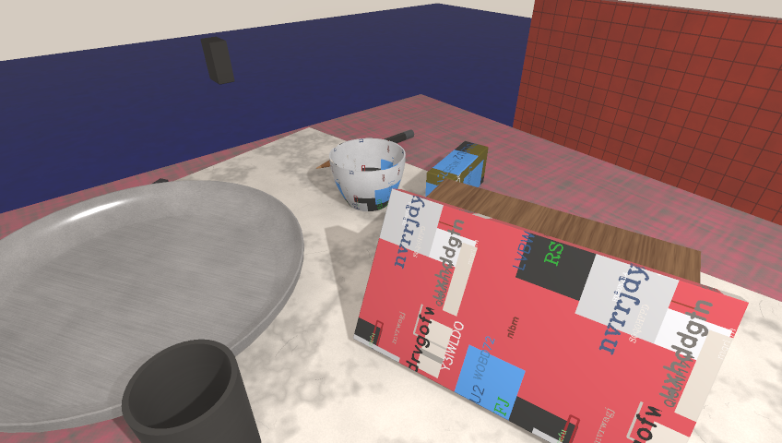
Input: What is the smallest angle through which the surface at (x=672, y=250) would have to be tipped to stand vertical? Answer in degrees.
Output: 90
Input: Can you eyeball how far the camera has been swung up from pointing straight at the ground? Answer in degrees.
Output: 55
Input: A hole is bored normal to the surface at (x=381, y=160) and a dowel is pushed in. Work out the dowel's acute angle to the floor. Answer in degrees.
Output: 13
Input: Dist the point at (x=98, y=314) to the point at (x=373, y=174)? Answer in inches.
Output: 8.4
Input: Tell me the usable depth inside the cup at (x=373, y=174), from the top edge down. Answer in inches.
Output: 1.7
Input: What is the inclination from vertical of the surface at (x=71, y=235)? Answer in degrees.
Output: 63
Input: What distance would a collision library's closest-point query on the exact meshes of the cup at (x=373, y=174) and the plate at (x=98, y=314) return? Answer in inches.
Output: 2.0
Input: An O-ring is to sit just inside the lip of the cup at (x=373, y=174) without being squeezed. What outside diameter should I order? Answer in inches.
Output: 2.5
